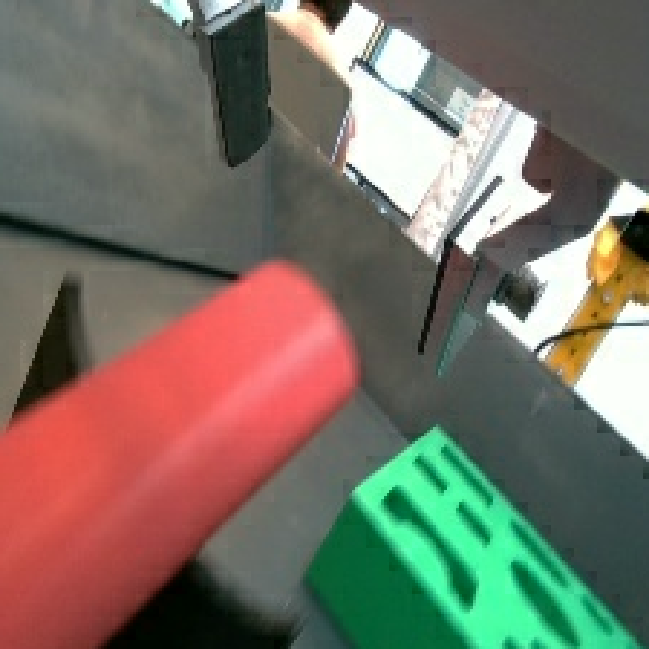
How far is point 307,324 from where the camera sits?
0.462 feet

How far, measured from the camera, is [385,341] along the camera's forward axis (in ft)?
1.808

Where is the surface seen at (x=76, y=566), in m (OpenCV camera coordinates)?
(-0.052, 0.038, 0.093)

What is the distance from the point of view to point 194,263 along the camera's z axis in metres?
0.467

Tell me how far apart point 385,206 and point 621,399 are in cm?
136.7

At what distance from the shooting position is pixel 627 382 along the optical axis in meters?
2.212

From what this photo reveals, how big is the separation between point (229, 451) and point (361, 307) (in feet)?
1.498

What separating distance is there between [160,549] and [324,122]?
1591 millimetres

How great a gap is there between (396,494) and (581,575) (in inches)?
11.34

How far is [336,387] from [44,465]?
0.080 m

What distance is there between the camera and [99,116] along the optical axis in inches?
14.81

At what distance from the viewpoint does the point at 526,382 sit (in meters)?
0.502

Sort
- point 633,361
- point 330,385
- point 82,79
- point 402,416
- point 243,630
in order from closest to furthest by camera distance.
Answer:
point 243,630
point 330,385
point 82,79
point 402,416
point 633,361

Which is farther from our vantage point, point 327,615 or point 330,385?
point 327,615

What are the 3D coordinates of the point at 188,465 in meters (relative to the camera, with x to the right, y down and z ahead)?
(-0.034, 0.026, 0.111)

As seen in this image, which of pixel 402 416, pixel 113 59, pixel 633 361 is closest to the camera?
pixel 113 59

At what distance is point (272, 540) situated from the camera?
0.261m

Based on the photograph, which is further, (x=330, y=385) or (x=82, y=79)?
(x=82, y=79)

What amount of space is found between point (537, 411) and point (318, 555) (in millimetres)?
339

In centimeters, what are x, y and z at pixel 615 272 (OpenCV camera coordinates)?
(33.4, -4.5, 52.0)

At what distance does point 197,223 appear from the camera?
0.477 metres

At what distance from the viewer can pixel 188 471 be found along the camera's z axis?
0.111m

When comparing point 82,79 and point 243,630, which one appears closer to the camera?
point 243,630
